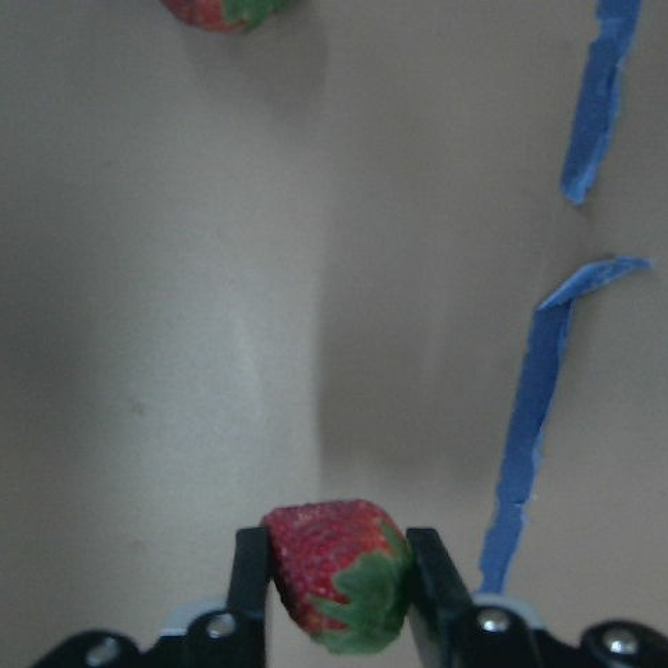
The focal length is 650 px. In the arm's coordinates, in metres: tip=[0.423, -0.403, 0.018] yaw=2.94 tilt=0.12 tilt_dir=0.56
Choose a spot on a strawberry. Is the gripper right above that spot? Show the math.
Strawberry: pixel (340, 555)
Where the gripper would land: (337, 568)
Gap right in the image ~ 0.002 m
Gap up in the image ~ 0.017 m
Image right, in the arm's axes = (cos(yaw), sin(yaw)) = (cos(2.94), sin(2.94)) = (-0.980, 0.200)
Image up, in the arm's axes = (-sin(yaw), cos(yaw)) = (-0.200, -0.980)
Move = gap right * image right + gap up * image up = 0.002 * (-0.980, 0.200) + 0.017 * (-0.200, -0.980) = (-0.005, -0.016) m
Goal = tip + move = (0.423, -0.403) + (-0.005, -0.016) = (0.418, -0.419) m
Length of the move = sqrt((-0.005)**2 + (-0.016)**2) = 0.017 m
Lined up (within 0.02 m)? 0.017 < 0.02, so yes
